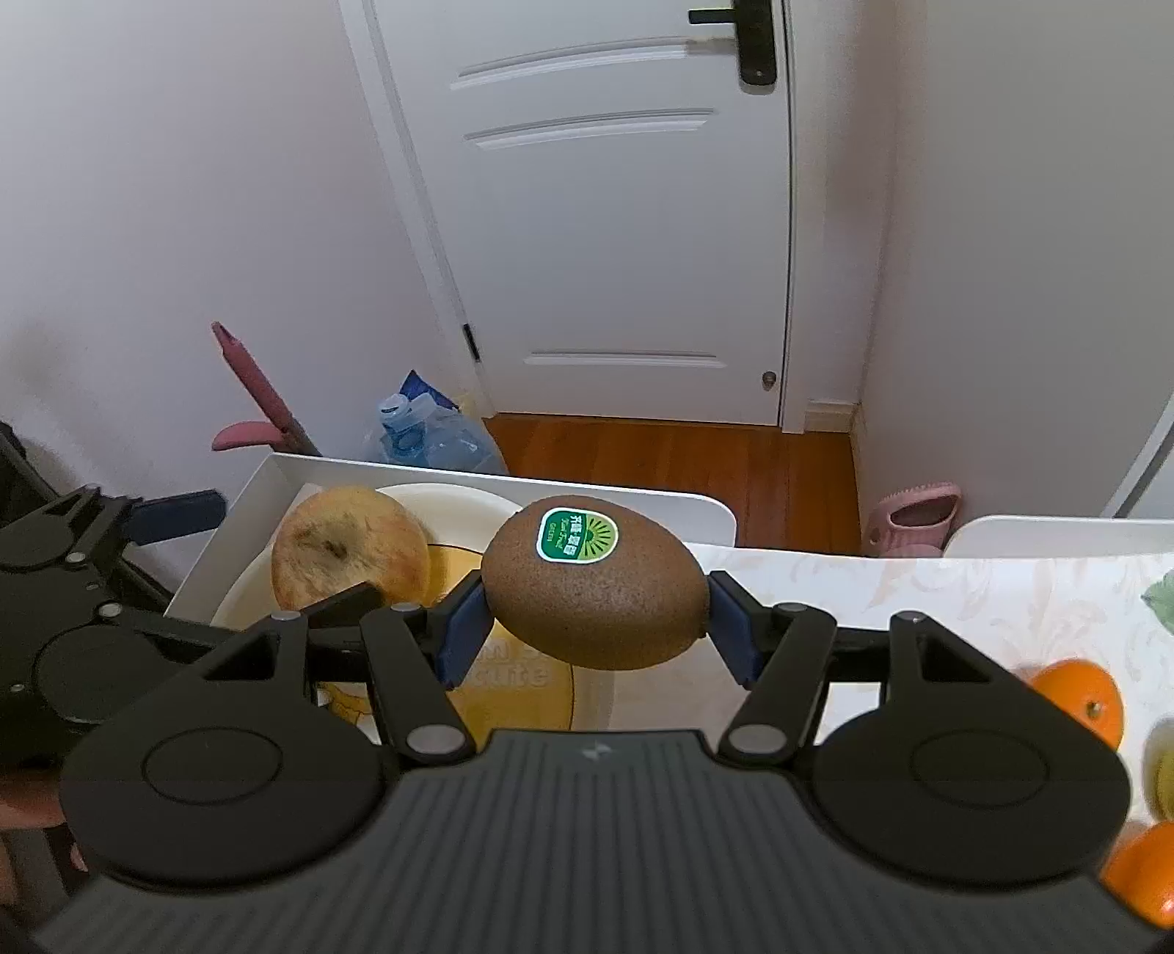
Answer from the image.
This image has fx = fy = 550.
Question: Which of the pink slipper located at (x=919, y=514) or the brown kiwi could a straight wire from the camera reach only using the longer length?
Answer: The pink slipper

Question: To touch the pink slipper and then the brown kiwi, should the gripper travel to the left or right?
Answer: Left

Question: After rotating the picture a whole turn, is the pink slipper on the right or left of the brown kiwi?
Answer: Right

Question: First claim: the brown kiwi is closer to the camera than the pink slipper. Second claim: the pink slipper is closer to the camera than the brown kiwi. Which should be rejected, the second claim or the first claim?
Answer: The second claim

